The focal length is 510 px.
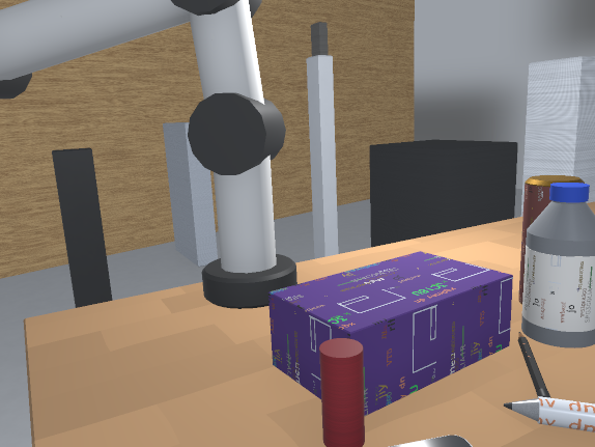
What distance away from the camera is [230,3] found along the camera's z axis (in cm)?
50.8

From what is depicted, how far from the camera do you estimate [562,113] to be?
4.592ft

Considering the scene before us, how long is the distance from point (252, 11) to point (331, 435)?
0.457 meters

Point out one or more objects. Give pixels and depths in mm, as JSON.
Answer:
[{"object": "pencil", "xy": [533, 367], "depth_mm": 387}, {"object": "bottle", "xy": [565, 271], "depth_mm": 419}, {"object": "box", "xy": [394, 323], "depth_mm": 351}, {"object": "cylinder", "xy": [342, 394], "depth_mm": 304}]

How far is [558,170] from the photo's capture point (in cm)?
143.4

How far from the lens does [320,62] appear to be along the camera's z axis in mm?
1516

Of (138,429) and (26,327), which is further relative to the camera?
(26,327)

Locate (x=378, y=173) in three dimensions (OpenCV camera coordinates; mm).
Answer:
(354, -216, 2191)

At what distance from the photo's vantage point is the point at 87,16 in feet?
1.683

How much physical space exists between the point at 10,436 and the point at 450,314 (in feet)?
5.401

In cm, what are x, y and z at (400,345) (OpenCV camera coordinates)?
(7.3, 8.7, 35.8)

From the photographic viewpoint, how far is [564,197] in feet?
1.389

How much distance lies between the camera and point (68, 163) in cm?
176.6

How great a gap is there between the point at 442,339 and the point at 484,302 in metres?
0.054

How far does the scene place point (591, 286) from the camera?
41.9 cm

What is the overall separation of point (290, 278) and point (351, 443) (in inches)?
10.94

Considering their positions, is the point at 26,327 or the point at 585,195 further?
the point at 26,327
